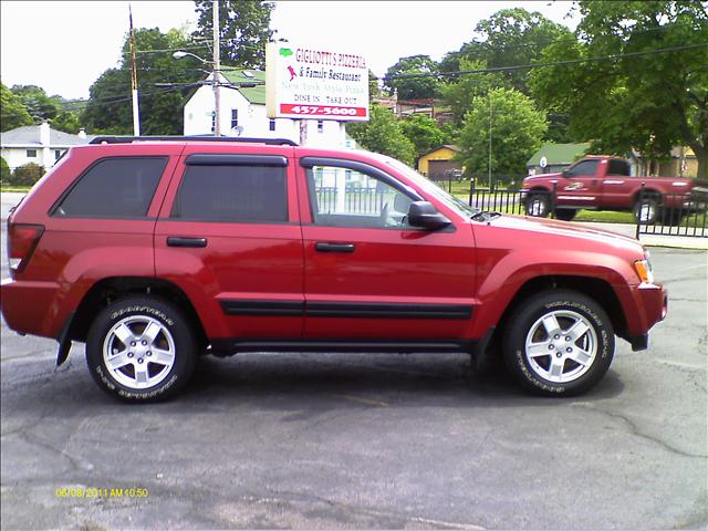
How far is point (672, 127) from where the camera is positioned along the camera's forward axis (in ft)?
94.5

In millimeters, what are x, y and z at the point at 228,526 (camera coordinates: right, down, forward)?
(-600, 1245, 3289)

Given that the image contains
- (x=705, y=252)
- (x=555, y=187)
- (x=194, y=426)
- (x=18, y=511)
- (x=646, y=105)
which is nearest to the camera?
(x=18, y=511)

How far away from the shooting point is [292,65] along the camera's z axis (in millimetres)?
18141

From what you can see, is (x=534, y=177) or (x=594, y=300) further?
(x=534, y=177)

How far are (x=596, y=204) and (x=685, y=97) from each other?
876 centimetres

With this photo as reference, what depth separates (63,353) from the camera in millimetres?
4969

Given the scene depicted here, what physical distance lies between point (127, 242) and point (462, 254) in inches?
93.2

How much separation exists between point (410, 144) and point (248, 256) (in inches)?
1643

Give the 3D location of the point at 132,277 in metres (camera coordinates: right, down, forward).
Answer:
(-1.57, 0.08, 4.87)

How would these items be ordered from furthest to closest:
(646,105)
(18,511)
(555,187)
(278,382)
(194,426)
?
(646,105) > (555,187) > (278,382) > (194,426) > (18,511)

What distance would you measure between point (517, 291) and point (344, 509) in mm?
2227

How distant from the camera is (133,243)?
483 centimetres

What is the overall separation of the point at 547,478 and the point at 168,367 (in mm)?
2663

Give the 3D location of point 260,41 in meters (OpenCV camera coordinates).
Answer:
(-1.84, -4.42, 13.59)

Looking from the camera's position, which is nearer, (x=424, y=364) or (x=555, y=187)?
(x=424, y=364)

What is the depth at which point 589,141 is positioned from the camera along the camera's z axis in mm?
31094

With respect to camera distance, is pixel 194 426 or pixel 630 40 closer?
pixel 194 426

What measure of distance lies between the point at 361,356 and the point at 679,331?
3547 mm

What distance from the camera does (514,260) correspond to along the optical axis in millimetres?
4938

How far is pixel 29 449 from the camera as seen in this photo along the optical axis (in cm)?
396

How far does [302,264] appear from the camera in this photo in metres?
4.88

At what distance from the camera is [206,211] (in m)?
4.93
